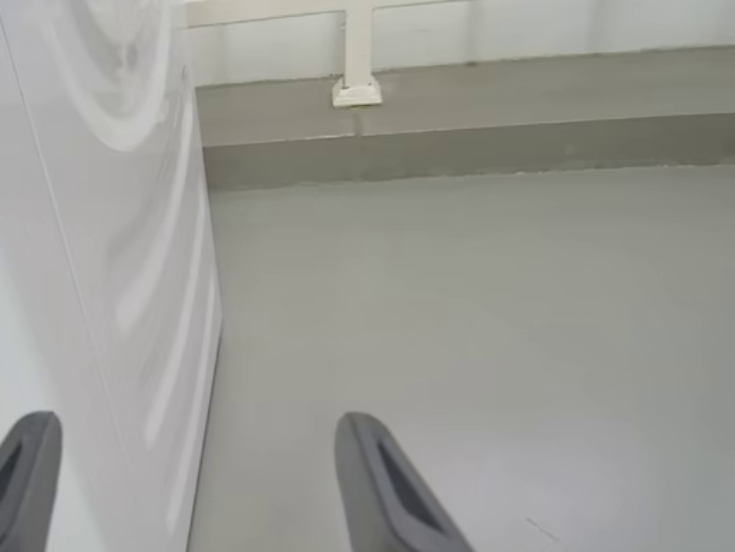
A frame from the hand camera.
depth check: point (540,46) beyond point (307,196)?
Answer:
yes
Which is nearer to the camera, would you say: point (577,341) or point (380,43)? Reply in plain English.
Answer:
Point (577,341), I think.
Pick the farther one: point (102,21) or point (151,381). Reply in plain English.
Answer:
That's point (151,381).
please estimate depth for point (325,399)
Reply in plain English.
Answer:
Looks like 74.0 cm.
